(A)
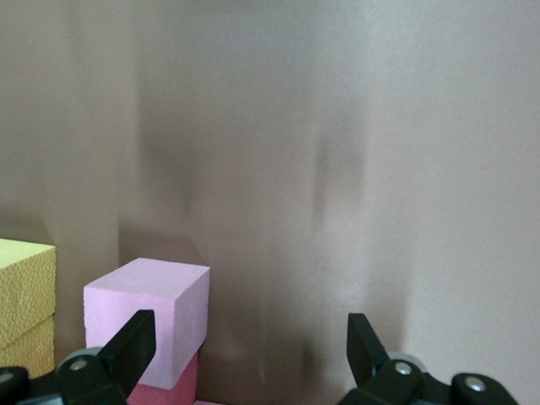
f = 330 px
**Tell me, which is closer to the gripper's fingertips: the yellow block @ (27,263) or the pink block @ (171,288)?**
pink block

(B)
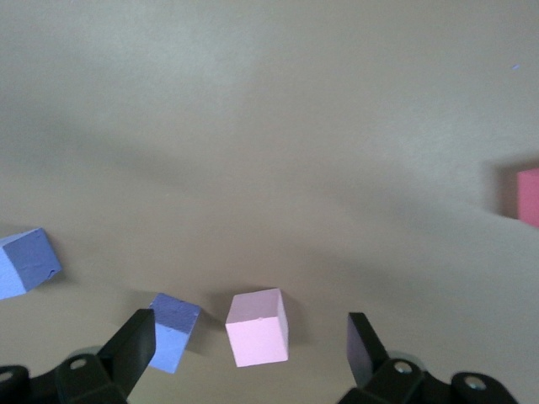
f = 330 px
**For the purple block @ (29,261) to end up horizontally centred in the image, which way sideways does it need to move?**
right

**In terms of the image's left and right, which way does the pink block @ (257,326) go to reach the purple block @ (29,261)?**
left

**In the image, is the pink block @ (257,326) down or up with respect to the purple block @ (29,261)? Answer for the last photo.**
down

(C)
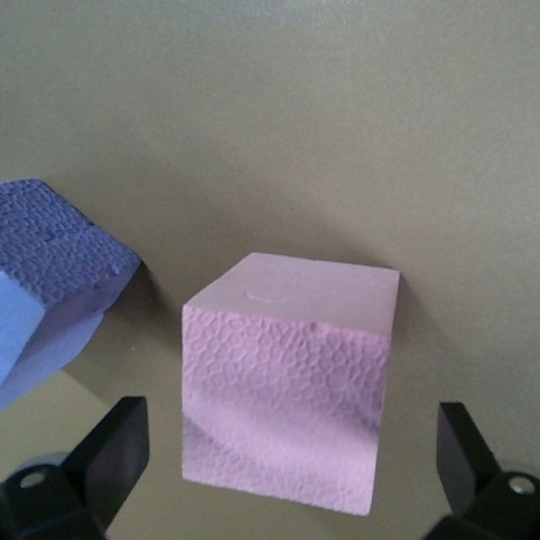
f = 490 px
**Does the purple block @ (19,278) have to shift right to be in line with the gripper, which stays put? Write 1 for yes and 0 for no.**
1

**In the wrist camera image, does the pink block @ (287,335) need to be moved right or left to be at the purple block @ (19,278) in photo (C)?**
left

